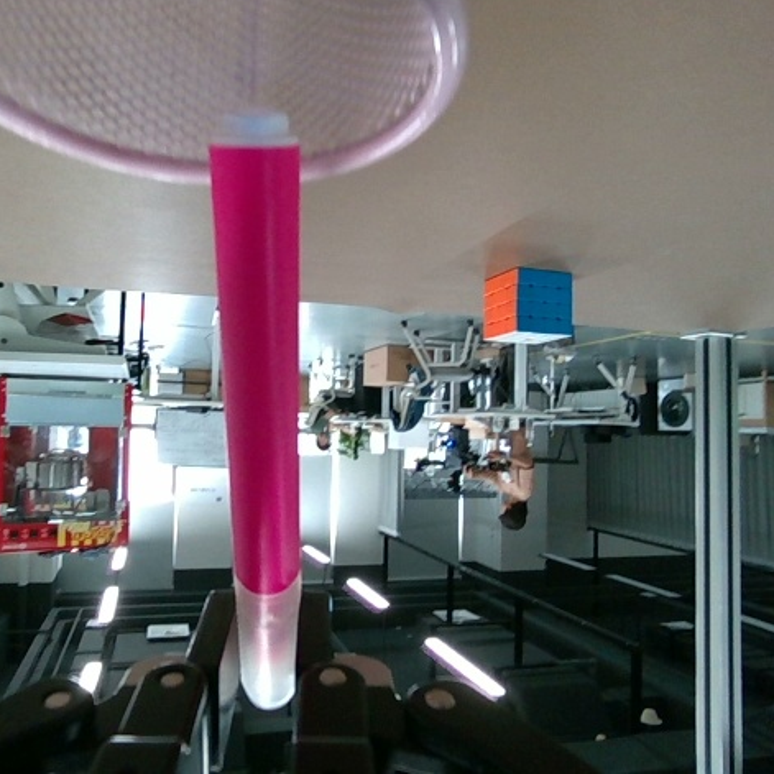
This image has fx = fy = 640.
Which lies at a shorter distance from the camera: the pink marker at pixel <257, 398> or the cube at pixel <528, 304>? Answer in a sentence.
Of the pink marker at pixel <257, 398> and the cube at pixel <528, 304>, the lower depth value goes to the pink marker.

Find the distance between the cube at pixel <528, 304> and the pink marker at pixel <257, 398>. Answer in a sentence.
As the crow flies, the cube at pixel <528, 304> to the pink marker at pixel <257, 398> is 20 inches.

